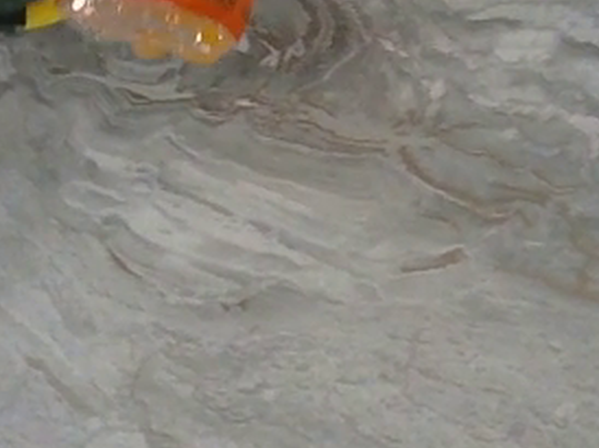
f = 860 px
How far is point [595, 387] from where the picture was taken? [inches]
10.8in
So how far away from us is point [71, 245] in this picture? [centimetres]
38.1cm
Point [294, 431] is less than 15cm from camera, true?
no
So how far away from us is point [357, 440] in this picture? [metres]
0.298m
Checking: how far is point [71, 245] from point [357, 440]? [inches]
6.4in
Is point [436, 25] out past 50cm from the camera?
no
